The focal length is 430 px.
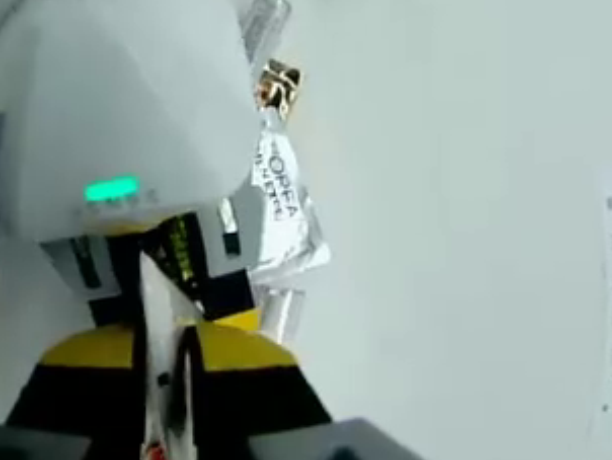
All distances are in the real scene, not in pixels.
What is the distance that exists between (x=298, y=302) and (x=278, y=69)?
6.72 inches

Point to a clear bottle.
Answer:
(262,27)

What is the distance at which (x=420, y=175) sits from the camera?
1.082ft

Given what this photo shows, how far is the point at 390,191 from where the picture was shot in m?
0.32

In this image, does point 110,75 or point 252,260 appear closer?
point 110,75

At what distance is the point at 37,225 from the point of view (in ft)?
0.24

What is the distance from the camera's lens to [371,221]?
314 mm

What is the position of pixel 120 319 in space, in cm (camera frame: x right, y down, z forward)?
(-7.4, 4.0, 16.4)

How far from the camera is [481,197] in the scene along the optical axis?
0.34 metres

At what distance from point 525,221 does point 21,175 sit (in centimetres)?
38.5

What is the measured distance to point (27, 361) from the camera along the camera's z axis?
241 millimetres

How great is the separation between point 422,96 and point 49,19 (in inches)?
12.79

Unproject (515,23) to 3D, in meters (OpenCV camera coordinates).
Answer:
(0.246, -0.197, 0.388)

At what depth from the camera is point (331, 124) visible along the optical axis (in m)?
0.32

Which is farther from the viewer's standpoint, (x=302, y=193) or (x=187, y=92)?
(x=302, y=193)

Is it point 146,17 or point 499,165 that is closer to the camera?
point 146,17

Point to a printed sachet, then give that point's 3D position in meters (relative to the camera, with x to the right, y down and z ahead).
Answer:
[286, 213], at (-0.013, -0.011, 0.295)

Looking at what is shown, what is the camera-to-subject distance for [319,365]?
294 millimetres

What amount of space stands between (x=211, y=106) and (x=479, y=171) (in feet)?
1.04
